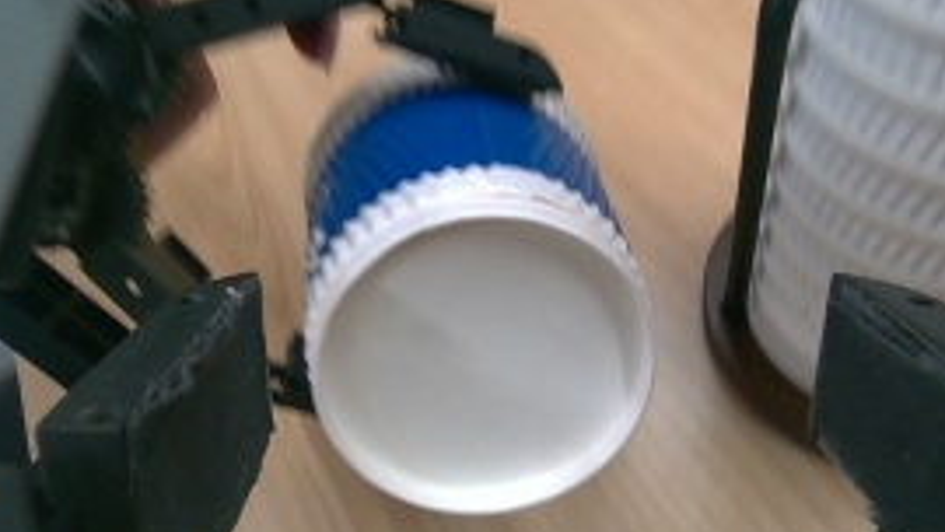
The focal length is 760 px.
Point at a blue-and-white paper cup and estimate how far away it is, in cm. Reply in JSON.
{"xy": [477, 306], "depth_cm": 12.9}
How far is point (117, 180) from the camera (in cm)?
15.3
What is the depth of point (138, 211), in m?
0.159
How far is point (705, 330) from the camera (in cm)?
24.2
